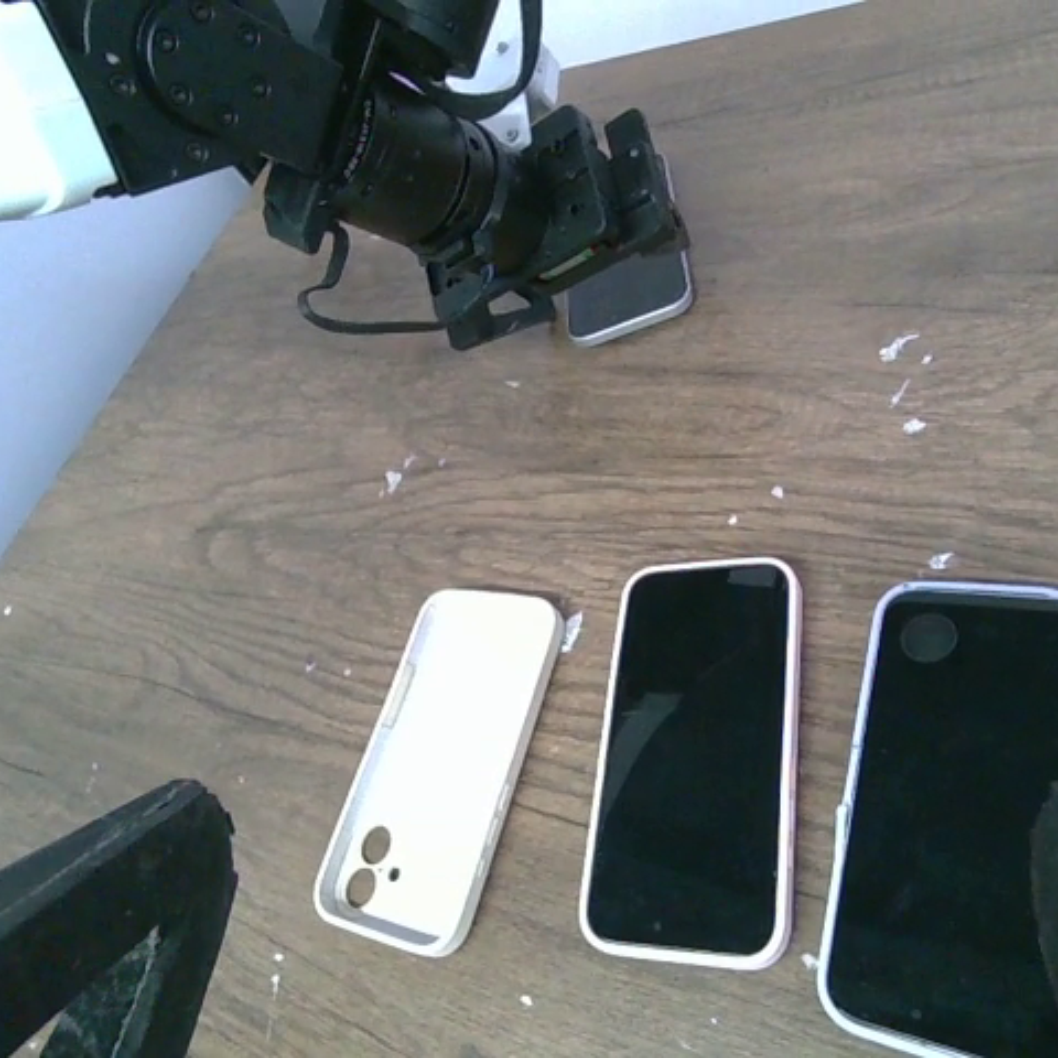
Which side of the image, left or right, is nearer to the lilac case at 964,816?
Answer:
right
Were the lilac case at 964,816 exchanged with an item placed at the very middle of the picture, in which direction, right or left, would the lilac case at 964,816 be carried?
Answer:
left
